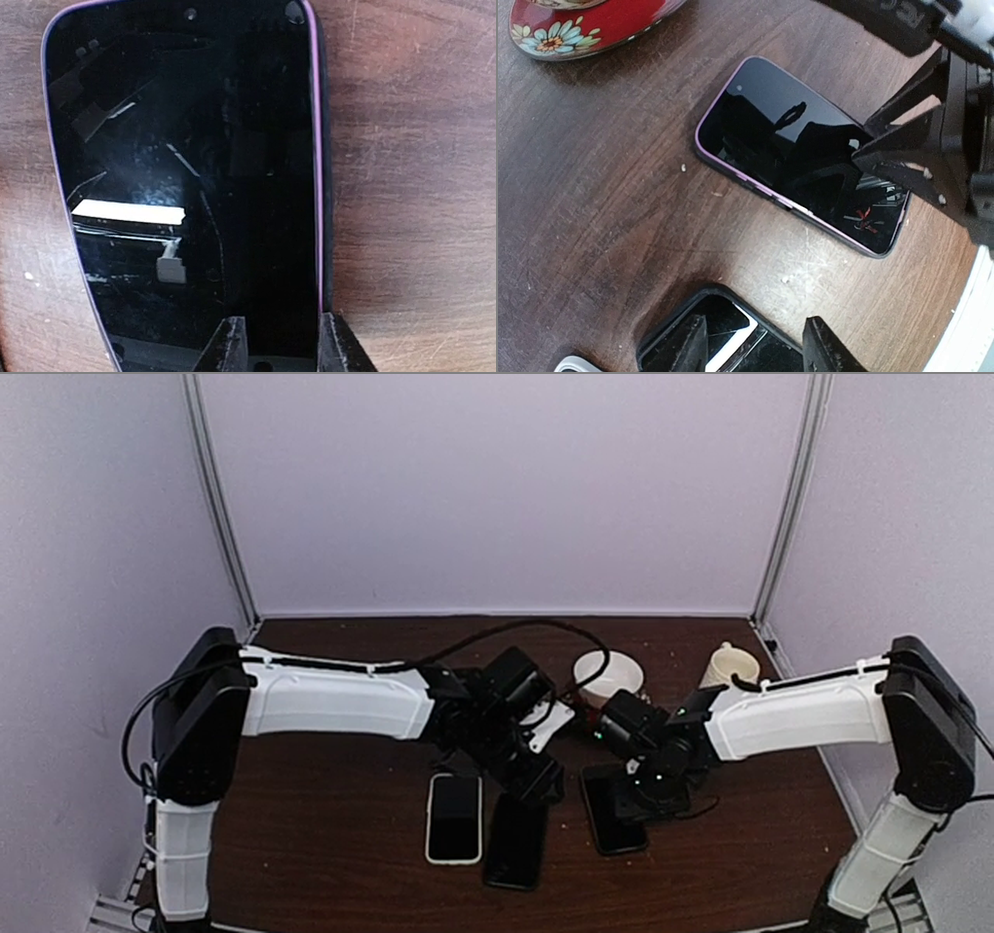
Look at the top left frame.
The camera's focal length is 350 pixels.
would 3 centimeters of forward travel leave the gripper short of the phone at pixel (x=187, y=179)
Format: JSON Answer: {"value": false}
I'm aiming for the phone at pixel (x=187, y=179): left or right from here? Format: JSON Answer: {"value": "left"}
